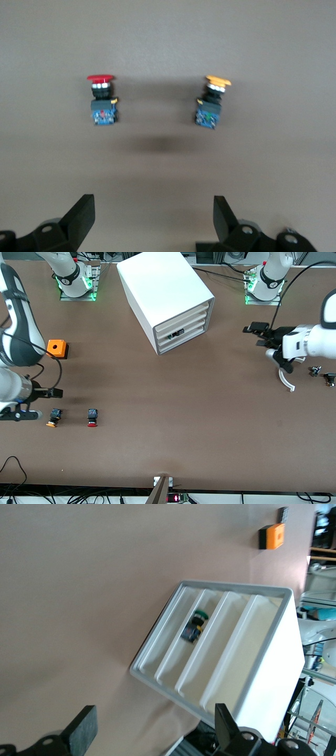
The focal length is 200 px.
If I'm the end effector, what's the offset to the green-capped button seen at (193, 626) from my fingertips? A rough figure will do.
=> The end effector reaches the green-capped button seen at (193, 626) with its fingertips after moving 7 cm right, 5 cm up and 32 cm forward.
